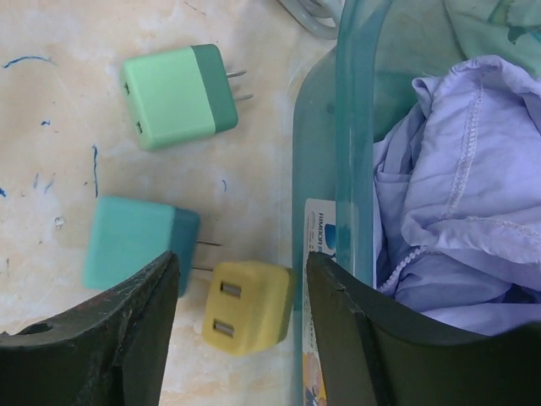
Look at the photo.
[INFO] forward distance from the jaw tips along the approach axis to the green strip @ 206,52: 8.2 centimeters
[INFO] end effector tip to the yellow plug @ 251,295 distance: 2.9 centimeters
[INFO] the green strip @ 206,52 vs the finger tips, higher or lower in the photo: Higher
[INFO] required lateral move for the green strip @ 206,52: Left
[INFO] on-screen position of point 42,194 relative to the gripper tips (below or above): Above
